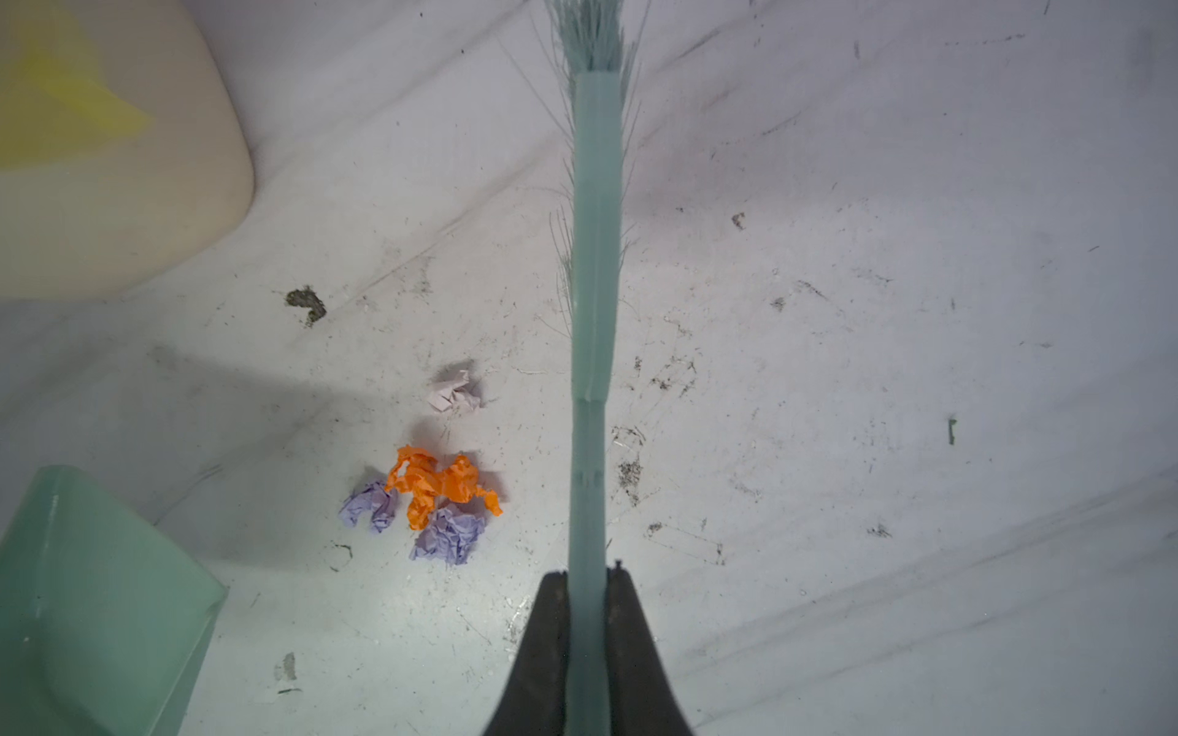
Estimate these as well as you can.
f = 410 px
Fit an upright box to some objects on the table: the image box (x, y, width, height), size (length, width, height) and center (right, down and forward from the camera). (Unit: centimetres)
- orange crumpled paper: [384, 446, 118, 85]; [6.3, 5.1, 2.7]; [-9.6, 7.1, 27.3] cm
- purple crumpled paper: [410, 505, 76, 60]; [4.2, 3.3, 2.1]; [-9.2, 10.3, 27.6] cm
- white crumpled paper: [428, 370, 54, 43]; [3.0, 2.4, 1.7]; [-9.0, 1.7, 27.6] cm
- purple crumpled paper: [339, 479, 55, 55]; [2.9, 2.7, 1.8]; [-14.6, 9.0, 28.2] cm

